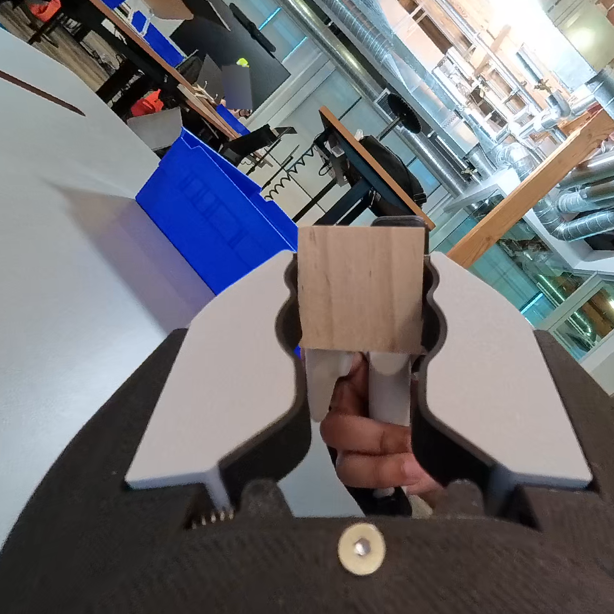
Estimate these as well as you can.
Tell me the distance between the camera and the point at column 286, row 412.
7.5 cm
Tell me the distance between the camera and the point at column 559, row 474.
5.8 cm
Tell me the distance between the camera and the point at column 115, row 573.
5.8 cm
